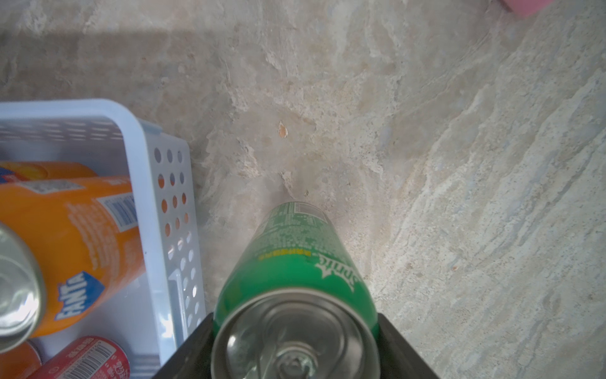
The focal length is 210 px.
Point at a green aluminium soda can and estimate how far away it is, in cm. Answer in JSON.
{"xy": [297, 327], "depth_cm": 7.0}
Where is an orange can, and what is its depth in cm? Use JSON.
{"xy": [70, 242], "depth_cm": 8.8}
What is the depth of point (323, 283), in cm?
6.9
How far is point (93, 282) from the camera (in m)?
0.094
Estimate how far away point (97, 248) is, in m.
0.096
